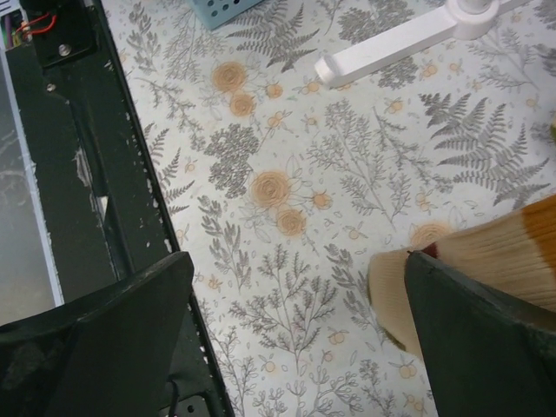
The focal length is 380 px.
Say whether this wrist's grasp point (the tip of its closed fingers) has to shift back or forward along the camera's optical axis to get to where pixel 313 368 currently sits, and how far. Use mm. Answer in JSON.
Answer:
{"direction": "forward", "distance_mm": 194}

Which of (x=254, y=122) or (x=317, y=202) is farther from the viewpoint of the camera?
(x=254, y=122)

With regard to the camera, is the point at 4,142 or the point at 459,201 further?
the point at 4,142

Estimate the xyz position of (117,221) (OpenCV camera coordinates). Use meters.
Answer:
(-0.169, 0.014, 0.406)

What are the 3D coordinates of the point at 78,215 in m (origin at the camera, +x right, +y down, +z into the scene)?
(-0.213, 0.008, 0.412)

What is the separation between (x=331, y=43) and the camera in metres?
0.433

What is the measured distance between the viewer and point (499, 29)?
1.343 ft

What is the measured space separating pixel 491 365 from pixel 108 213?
15.86 inches

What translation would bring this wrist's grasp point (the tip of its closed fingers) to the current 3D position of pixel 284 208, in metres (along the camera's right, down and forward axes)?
(0.000, -0.020, 0.238)

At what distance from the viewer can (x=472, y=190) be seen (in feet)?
1.200

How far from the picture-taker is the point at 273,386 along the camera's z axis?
13.52 inches

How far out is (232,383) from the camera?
34.9 centimetres

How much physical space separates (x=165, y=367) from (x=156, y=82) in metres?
0.397

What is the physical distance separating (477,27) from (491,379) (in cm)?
42.7

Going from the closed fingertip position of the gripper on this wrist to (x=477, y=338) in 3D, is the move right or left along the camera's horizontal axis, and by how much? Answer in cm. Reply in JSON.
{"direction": "right", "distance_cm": 4.0}

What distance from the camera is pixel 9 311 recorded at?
0.395 metres

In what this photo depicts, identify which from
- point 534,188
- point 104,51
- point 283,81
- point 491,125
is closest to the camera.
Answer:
point 534,188

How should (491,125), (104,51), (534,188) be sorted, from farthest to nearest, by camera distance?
(104,51) > (491,125) > (534,188)

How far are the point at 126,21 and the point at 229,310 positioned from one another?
14.98 inches

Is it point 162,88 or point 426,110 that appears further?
point 162,88

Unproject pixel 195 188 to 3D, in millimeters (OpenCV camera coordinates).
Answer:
(-88, -22, 407)

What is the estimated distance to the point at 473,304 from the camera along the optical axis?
0.088 metres

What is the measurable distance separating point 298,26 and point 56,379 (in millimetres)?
453

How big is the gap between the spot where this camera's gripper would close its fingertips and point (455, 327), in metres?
0.066

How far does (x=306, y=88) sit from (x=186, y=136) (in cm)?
14.4

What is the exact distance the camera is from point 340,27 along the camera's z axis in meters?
0.437

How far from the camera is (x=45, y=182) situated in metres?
0.429
